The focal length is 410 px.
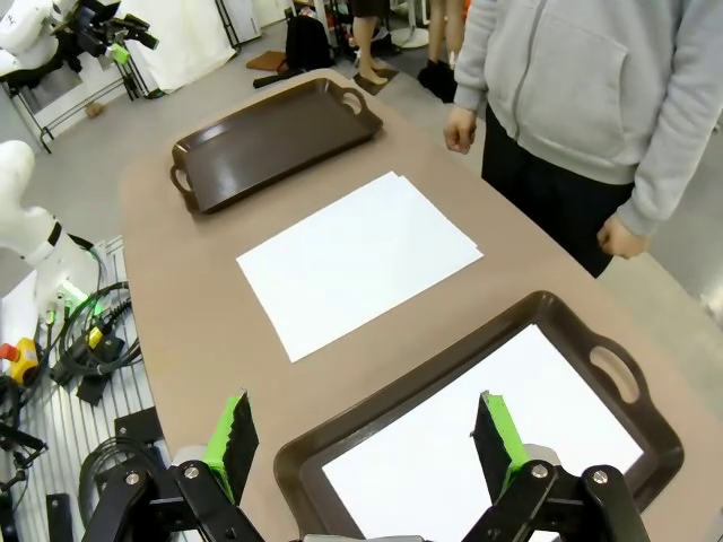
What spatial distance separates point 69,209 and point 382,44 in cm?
261.6

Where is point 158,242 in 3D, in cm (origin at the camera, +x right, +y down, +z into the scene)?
(-36.7, -7.3, 66.6)

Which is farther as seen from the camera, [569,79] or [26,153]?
[26,153]

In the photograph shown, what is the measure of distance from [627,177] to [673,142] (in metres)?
0.131

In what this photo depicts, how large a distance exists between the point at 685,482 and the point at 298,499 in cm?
44.8

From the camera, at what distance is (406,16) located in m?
3.121

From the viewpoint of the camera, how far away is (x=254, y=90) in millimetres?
2762

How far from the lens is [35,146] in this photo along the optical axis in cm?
304.2

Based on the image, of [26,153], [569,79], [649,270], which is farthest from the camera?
[649,270]

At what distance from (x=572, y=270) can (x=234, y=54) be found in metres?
3.864

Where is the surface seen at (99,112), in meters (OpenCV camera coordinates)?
(-2.639, -1.710, 3.227)

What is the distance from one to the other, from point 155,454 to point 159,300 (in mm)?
258

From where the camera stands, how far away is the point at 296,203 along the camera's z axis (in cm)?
66.2

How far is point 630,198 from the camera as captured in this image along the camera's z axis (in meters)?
0.567

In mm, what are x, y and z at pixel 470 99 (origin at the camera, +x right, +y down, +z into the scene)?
(221, -377, 763)

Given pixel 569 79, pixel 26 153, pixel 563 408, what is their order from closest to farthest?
1. pixel 563 408
2. pixel 569 79
3. pixel 26 153

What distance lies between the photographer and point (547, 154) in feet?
2.045

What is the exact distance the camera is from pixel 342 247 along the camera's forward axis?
23.34 inches

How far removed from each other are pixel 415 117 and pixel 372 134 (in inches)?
67.80

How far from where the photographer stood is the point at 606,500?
7.2 centimetres

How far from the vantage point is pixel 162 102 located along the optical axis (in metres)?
3.007
